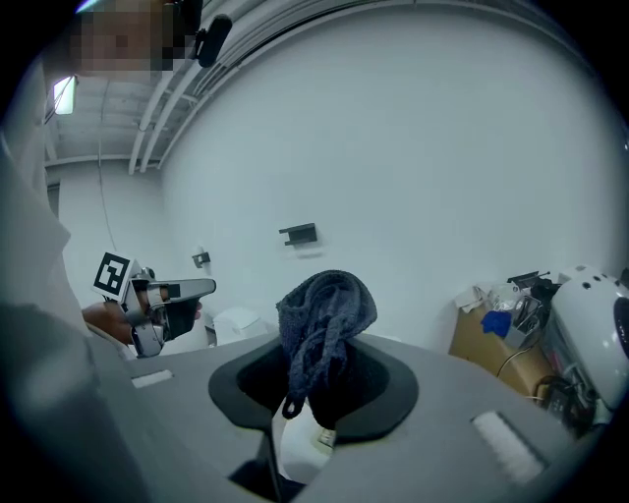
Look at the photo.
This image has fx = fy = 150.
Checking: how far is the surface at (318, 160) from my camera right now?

around 67.1 centimetres

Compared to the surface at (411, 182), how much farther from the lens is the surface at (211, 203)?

around 54.1 centimetres

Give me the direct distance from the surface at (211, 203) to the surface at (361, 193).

around 118.6 centimetres

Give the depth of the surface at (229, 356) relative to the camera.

around 6.1 centimetres

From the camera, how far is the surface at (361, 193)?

around 63.8 centimetres

